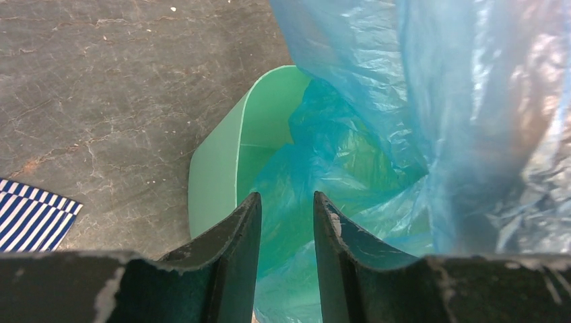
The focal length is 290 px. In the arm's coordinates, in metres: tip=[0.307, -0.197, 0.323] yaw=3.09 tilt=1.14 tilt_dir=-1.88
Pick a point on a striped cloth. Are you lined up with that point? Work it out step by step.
Striped cloth: at (38, 213)
Going straight down, the gripper lands at: (192, 210)
Offset right in the picture ≈ -0.162 m
Offset up in the picture ≈ -0.004 m
Picture right, in the arm's axes = (cos(yaw), sin(yaw)) = (cos(3.09), sin(3.09)) = (-0.999, 0.052)
Picture up, in the arm's axes = (-sin(yaw), cos(yaw)) = (-0.052, -0.999)
Move = offset right × picture right + offset up × picture up = -0.162 × (-0.999, 0.052) + (-0.004) × (-0.052, -0.999) = (0.162, -0.004) m
New position = tip + move = (0.307, -0.197) + (0.162, -0.004) = (0.469, -0.201) m
Distance to move = √(0.162² + (-0.004)²) = 0.162 m
Lined up (within 0.02 m)? 0.162 ≥ 0.02, so no
